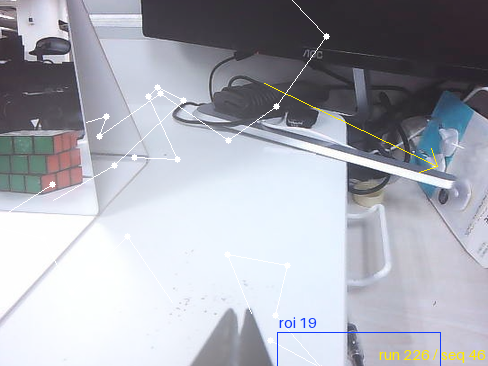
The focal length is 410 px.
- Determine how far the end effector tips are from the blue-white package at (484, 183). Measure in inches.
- ~13.8 in
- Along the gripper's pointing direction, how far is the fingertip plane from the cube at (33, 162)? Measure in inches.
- ~9.4 in
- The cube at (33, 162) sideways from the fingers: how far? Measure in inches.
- 8.3 in to the left
